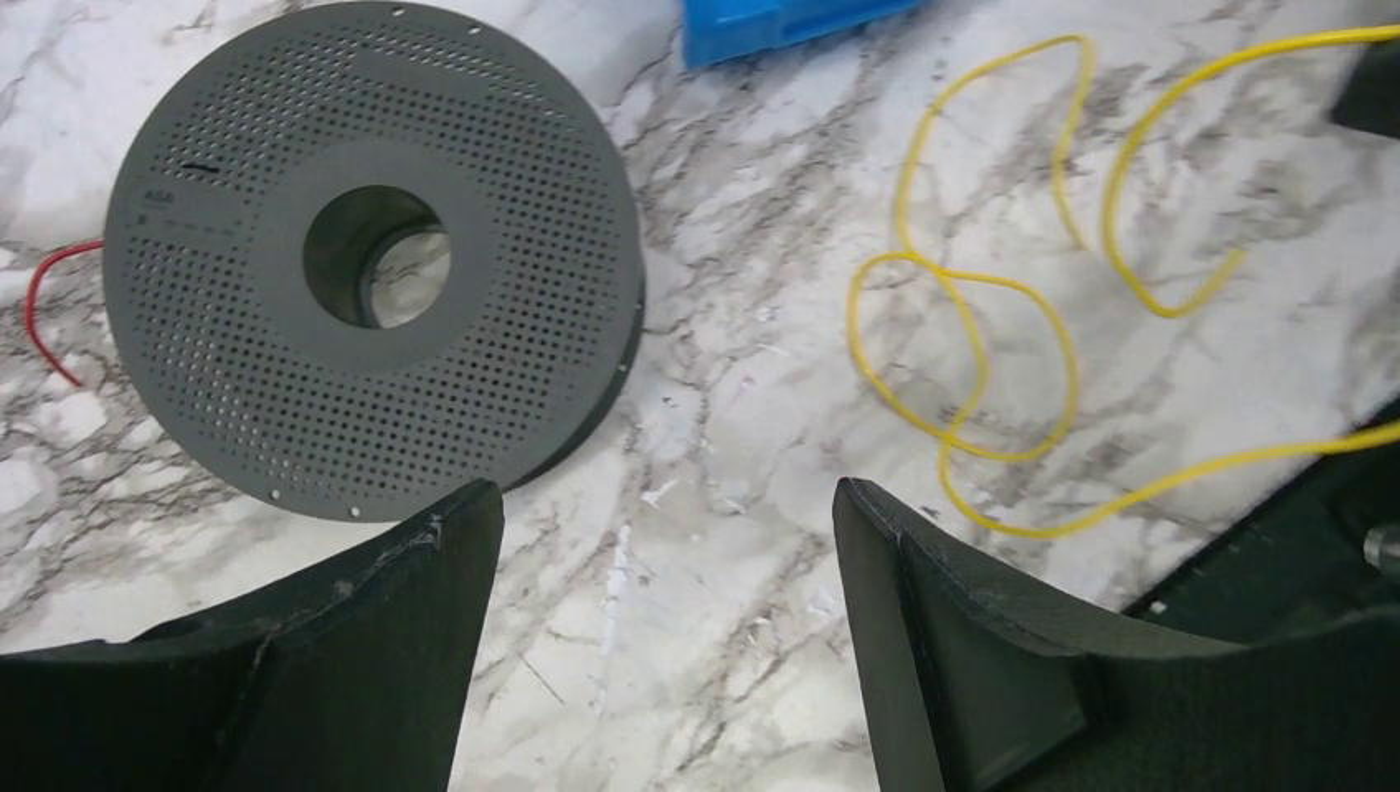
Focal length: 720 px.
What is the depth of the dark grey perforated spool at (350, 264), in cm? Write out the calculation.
Real size ≈ 19.7 cm
Endpoints: (114, 337), (626, 181)
Apparent size = √((626 - 114)² + (337 - 181)²) = 535 px
Depth = focal length × real size / apparent size = 720 × 19.7 / 535 = 26.5 cm
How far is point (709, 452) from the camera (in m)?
0.335
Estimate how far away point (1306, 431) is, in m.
0.350
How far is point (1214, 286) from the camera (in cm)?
35.1
